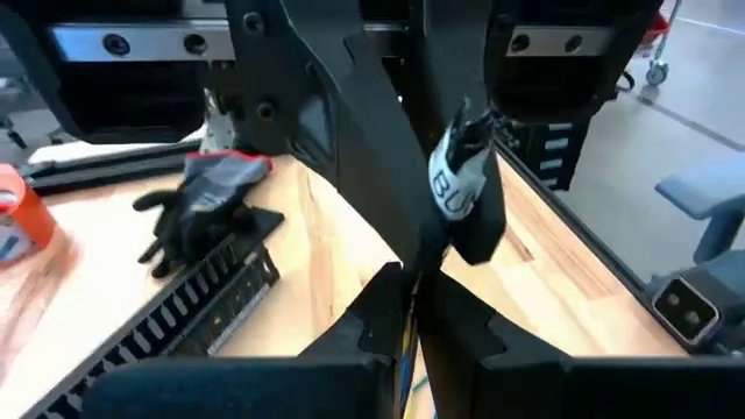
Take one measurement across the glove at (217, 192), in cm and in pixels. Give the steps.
Real span ≈ 18.2 cm
Opposite edges: (154, 232), (269, 160)
Apparent span = √((269 - 154)² + (232 - 160)²) = 136 px
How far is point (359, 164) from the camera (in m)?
0.09
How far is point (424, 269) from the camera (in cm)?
8.5
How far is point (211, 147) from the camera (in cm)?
59.5
